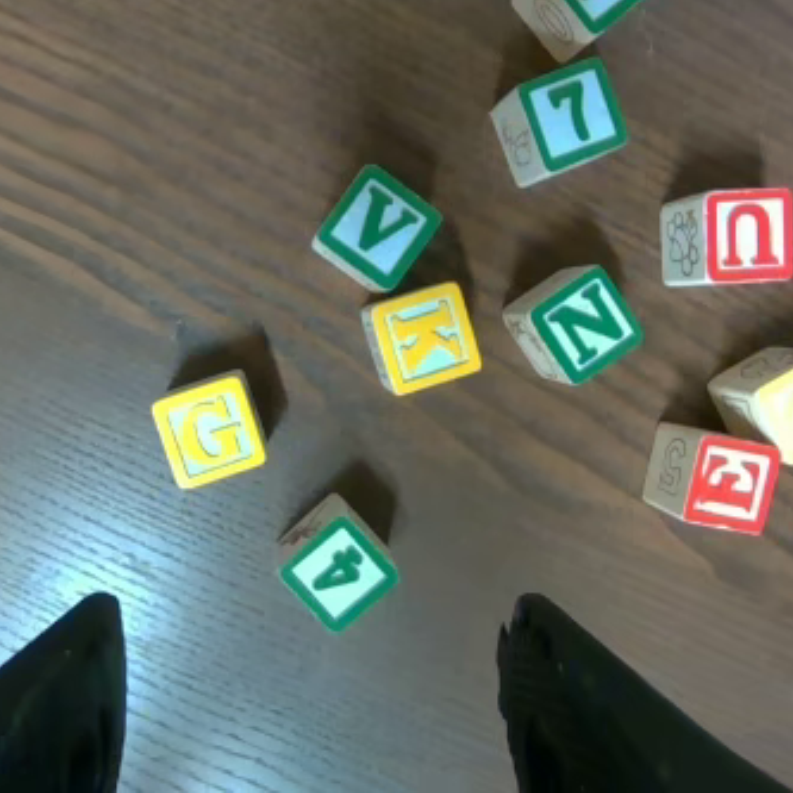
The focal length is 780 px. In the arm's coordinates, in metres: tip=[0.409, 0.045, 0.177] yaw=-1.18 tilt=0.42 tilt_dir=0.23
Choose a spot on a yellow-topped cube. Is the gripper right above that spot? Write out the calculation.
Yellow-topped cube: at (203, 413)
Going straight down, the gripper lands at: (270, 450)
Gap right in the picture ≈ -0.021 m
Gap up in the picture ≈ 0.012 m
Picture right, in the arm's axes = (cos(yaw), sin(yaw)) = (cos(-1.18), sin(-1.18)) = (0.381, -0.925)
Picture up, in the arm's axes = (-sin(yaw), cos(yaw)) = (0.925, 0.381)
Move = gap right · picture right + gap up · picture up = -0.021 · (0.381, -0.925) + 0.012 · (0.925, 0.381) = (0.003, 0.024) m
Target = tip + move = (0.409, 0.045) + (0.003, 0.024) = (0.412, 0.069) m
Distance to move = √(0.003² + 0.024²) = 0.024 m
Lined up (within 0.02 m)? 0.024 ≥ 0.02, so no
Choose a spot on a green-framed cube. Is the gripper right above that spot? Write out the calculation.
Green-framed cube: at (379, 229)
Going straight down, the gripper lands at: (270, 450)
Gap right in the picture ≈ 0.034 m
Gap up in the picture ≈ 0.070 m
Picture right, in the arm's axes = (cos(yaw), sin(yaw)) = (cos(-1.18), sin(-1.18)) = (0.381, -0.925)
Picture up, in the arm's axes = (-sin(yaw), cos(yaw)) = (0.925, 0.381)
Move = gap right · picture right + gap up · picture up = 0.034 · (0.381, -0.925) + 0.070 · (0.925, 0.381) = (0.078, -0.005) m
Target = tip + move = (0.409, 0.045) + (0.078, -0.005) = (0.487, 0.040) m
Distance to move = √(0.078² + (-0.005)²) = 0.078 m
Lined up (within 0.02 m)? 0.078 ≥ 0.02, so no
